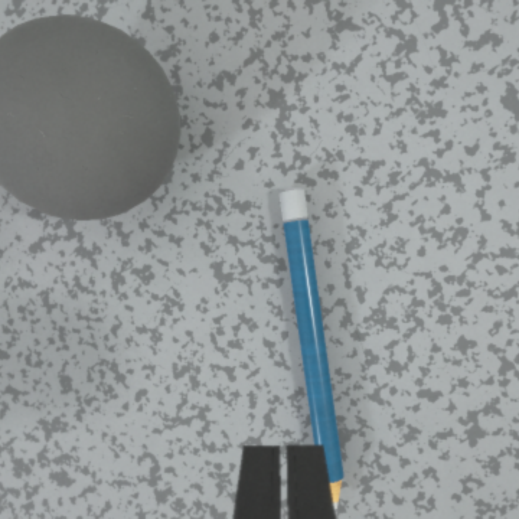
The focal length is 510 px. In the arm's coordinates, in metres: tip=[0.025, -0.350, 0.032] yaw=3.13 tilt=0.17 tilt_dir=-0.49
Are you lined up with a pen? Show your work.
Pen: at (312, 332)
Where the gripper would land: (321, 348)
Gap right in the image ≈ -0.004 m
Gap up in the image ≈ 0.007 m
Image right, in the arm's axes = (cos(yaw), sin(yaw)) = (cos(3.13), sin(3.13)) = (-1.000, 0.012)
Image up, in the arm's axes = (-sin(yaw), cos(yaw)) = (-0.012, -1.000)
Move = gap right × image right + gap up × image up = -0.004 × (-1.000, 0.012) + 0.007 × (-0.012, -1.000) = (0.004, -0.007) m
Target = tip + move = (0.025, -0.350) + (0.004, -0.007) = (0.029, -0.357) m
Length of the move = √(0.004² + (-0.007)²) = 0.008 m
Lined up (within 0.02 m)? 0.008 < 0.02, so yes
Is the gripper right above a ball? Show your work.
Ball: at (74, 117)
Where the gripper would land: (321, 348)
Gap right in the image ≈ -0.065 m
Gap up in the image ≈ 0.076 m
Image right, in the arm's axes = (cos(yaw), sin(yaw)) = (cos(3.13), sin(3.13)) = (-1.000, 0.012)
Image up, in the arm's axes = (-sin(yaw), cos(yaw)) = (-0.012, -1.000)
Move = gap right × image right + gap up × image up = -0.065 × (-1.000, 0.012) + 0.076 × (-0.012, -1.000) = (0.064, -0.077) m
Target = tip + move = (0.025, -0.350) + (0.064, -0.077) = (0.089, -0.427) m
Length of the move = √(0.064² + (-0.077)²) = 0.100 m
Lined up (within 0.02 m)? 0.100 ≥ 0.02, so no
